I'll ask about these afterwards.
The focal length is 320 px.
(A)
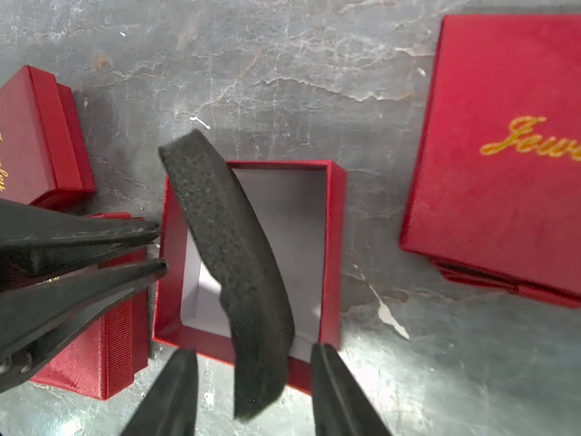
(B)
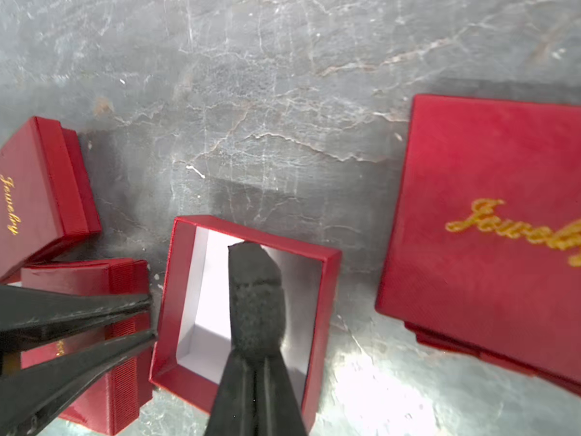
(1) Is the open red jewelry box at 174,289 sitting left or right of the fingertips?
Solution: left
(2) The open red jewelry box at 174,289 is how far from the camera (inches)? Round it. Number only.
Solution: 7
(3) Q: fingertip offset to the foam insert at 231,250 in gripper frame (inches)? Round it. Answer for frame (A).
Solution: 0 to the left, then 1 up, then 0 forward
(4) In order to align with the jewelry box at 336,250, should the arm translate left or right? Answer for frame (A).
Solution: right
